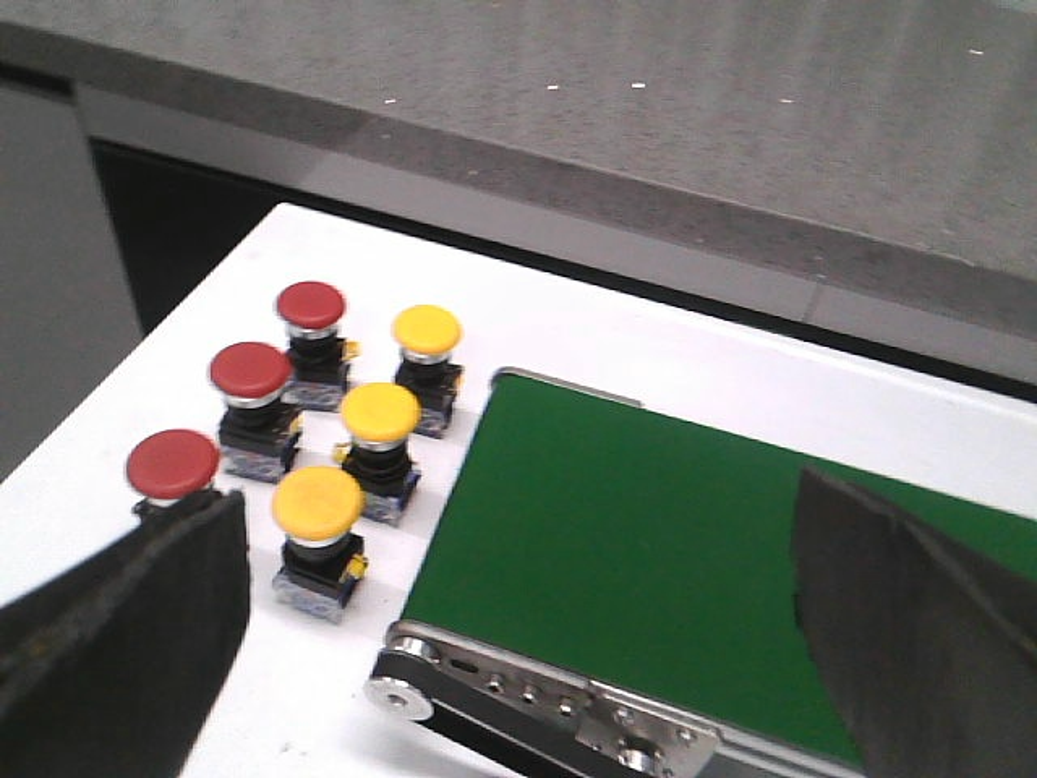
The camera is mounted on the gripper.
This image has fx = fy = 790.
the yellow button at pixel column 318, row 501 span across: 38 mm
